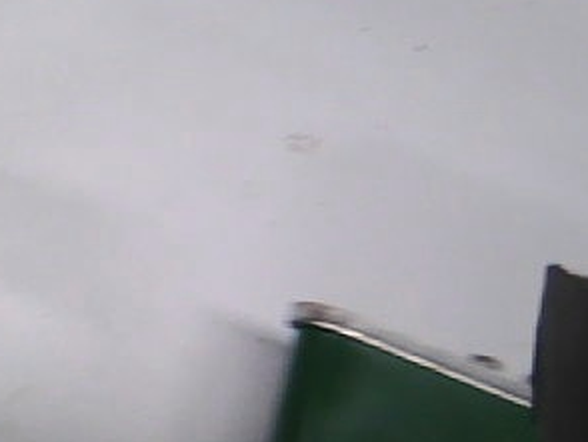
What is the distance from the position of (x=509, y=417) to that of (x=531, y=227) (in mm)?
101

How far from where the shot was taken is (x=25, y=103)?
28.8 cm

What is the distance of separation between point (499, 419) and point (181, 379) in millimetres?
91

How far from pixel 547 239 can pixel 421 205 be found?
4.2 centimetres

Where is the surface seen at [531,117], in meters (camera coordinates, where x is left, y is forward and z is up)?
(-0.078, 0.331, 0.035)

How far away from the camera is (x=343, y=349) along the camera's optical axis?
8.83 inches

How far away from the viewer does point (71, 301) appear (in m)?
0.278

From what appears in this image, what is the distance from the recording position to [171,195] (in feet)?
0.957

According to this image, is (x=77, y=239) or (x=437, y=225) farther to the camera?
(x=437, y=225)

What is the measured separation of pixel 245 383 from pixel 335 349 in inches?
2.54

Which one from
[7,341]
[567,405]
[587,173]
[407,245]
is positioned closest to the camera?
[567,405]

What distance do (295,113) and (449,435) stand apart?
119 millimetres

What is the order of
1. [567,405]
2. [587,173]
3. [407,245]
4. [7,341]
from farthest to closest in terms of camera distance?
[587,173] → [407,245] → [7,341] → [567,405]

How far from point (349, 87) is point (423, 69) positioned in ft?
0.089

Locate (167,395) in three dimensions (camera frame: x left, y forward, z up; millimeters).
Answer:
(35, 277, -48)

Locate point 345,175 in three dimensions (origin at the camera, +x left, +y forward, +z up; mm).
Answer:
(-16, 306, 14)

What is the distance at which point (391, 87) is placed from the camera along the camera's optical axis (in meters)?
0.320

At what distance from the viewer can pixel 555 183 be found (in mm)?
327

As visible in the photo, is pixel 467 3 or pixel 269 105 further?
pixel 467 3

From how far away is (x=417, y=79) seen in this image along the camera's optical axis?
12.71 inches

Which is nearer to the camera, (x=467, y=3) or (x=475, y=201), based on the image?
(x=475, y=201)

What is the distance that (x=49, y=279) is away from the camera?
27.7 cm

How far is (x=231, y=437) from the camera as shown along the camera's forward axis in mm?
278
